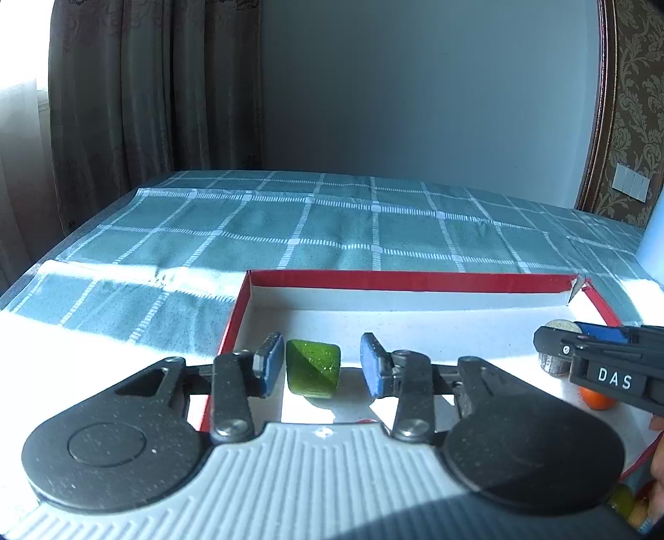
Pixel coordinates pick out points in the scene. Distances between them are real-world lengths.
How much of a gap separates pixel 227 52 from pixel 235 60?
0.056 m

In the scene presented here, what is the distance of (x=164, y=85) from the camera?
2.225ft

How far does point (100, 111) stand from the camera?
553 millimetres

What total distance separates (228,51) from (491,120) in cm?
94.1

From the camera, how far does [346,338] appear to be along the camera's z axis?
21.6cm

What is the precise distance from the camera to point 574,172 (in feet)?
2.529

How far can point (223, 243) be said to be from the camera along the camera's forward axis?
1.061 feet

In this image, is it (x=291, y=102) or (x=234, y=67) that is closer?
(x=234, y=67)

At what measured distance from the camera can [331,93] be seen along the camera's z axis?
1021 millimetres

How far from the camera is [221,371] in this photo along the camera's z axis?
8.7cm

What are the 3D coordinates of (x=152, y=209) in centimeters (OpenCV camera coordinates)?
(-25.0, -7.8, 39.8)

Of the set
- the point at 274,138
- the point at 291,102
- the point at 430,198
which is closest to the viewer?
the point at 430,198

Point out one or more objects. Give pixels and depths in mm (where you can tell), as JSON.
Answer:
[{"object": "grey back wall", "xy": [415, 83], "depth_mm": 898}, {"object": "curtained window", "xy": [16, 137]}]

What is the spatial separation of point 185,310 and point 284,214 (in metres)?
0.198

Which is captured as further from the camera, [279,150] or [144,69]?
[279,150]

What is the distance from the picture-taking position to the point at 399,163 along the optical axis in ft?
3.508

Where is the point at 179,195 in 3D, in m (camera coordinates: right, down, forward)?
(-0.225, -0.106, 0.438)

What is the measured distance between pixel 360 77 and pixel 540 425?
1.144 metres
